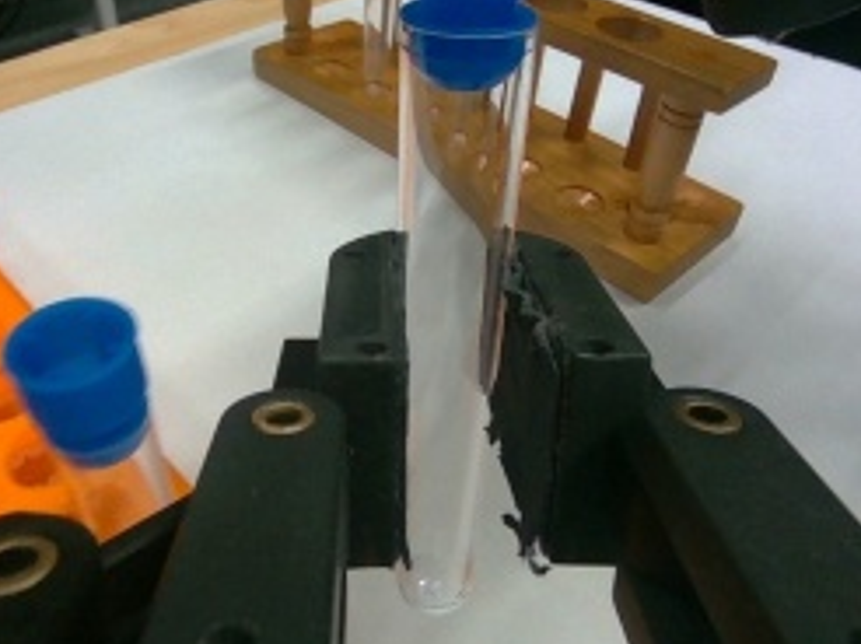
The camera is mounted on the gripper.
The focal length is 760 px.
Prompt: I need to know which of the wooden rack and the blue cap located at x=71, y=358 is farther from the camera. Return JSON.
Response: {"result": "wooden rack"}

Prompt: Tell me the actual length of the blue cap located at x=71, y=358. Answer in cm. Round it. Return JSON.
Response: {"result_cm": 2}

